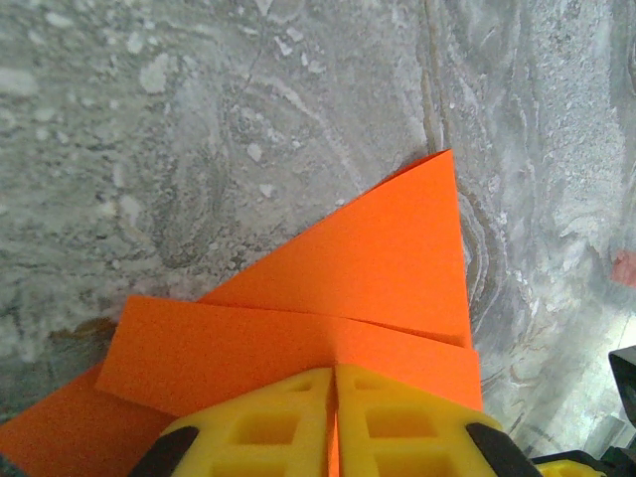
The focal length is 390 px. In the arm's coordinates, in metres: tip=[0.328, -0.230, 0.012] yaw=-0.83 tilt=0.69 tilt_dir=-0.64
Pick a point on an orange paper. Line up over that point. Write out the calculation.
Orange paper: pixel (200, 355)
Spot straight below the gripper: (327, 385)
Error right in the image ≈ -0.030 m
Error up in the image ≈ 0.025 m
Image right, in the arm's axes = (cos(yaw), sin(yaw)) = (cos(-0.83), sin(-0.83)) = (0.675, -0.738)
Image up, in the arm's axes = (-sin(yaw), cos(yaw)) = (0.738, 0.675)
Move = error right * image right + error up * image up = -0.030 * (0.675, -0.738) + 0.025 * (0.738, 0.675) = (-0.002, 0.039) m
New position = tip + move = (0.328, -0.230) + (-0.002, 0.039) = (0.326, -0.191) m
Length of the move = sqrt((-0.002)^2 + 0.039^2) = 0.039 m
Already lined up (within 0.02 m)? 0.039 >= 0.02, so no
